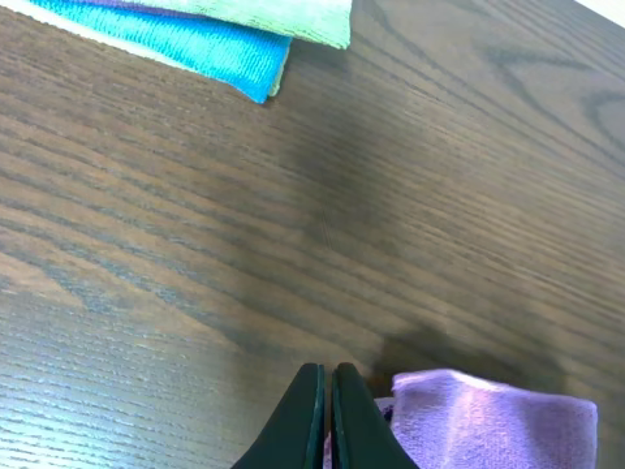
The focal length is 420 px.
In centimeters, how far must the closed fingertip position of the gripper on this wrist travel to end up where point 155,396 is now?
13.4

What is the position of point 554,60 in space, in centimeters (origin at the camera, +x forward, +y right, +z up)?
(33.4, 19.5, 14.1)

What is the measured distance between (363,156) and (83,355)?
0.18m

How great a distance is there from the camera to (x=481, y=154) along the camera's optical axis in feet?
0.94

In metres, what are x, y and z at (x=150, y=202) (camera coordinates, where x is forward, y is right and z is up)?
(0.218, -0.083, 0.016)

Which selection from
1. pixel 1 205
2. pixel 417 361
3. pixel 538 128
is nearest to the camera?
pixel 1 205

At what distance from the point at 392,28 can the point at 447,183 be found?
0.12 metres

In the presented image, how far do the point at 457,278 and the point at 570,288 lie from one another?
9.1 centimetres

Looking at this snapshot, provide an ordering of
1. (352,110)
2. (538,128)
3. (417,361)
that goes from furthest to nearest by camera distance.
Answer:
(538,128) > (352,110) > (417,361)

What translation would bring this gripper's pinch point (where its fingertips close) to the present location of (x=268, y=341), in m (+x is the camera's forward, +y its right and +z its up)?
(0.123, -0.024, -0.021)

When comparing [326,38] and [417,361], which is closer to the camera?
[326,38]

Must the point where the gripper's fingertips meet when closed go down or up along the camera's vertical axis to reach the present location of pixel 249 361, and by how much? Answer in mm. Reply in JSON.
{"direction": "down", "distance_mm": 30}

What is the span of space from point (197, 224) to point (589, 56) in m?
0.35

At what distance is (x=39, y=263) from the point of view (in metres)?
0.20

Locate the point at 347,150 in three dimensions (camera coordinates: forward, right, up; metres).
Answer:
(0.258, 0.021, 0.051)

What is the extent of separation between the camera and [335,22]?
0.716ft

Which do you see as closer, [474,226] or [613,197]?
[474,226]

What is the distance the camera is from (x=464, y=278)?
0.857 ft

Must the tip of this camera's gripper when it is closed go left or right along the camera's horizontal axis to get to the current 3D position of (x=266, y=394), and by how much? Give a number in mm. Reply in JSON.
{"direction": "left", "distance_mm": 25}

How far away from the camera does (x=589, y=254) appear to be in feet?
0.97

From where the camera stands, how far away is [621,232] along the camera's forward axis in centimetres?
31.0

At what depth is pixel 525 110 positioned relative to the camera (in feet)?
1.02

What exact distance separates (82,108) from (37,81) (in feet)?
0.08

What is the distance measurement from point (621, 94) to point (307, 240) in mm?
312

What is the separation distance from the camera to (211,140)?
0.771ft

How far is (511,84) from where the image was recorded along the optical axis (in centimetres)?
31.3

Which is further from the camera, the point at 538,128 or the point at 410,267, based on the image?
the point at 538,128
